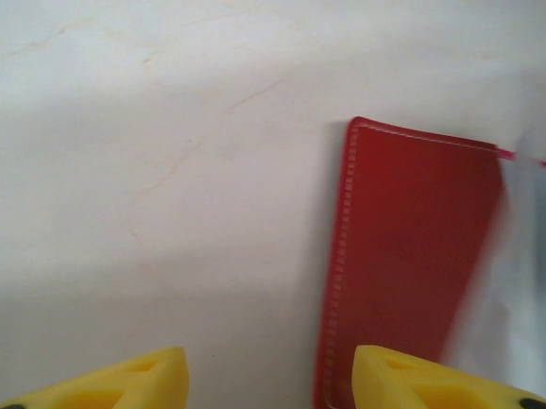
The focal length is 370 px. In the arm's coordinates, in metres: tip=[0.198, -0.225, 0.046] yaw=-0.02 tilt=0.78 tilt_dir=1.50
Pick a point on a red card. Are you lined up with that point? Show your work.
Red card: pixel (418, 200)
Spot straight below the gripper: (265, 361)
Gap right in the picture: about 0.059 m
Gap up in the picture: about 0.057 m
Picture right, in the arm's axes = (cos(yaw), sin(yaw)) = (cos(-0.02), sin(-0.02)) = (1.000, -0.020)
Picture up, in the arm's axes = (-sin(yaw), cos(yaw)) = (0.020, 1.000)
Move = gap right * picture right + gap up * picture up = 0.059 * (1.000, -0.020) + 0.057 * (0.020, 1.000) = (0.060, 0.056) m
Target = tip + move = (0.198, -0.225) + (0.060, 0.056) = (0.258, -0.169) m
Distance to move = sqrt(0.060^2 + 0.056^2) = 0.082 m
Lined up (within 0.02 m)? 0.082 >= 0.02, so no
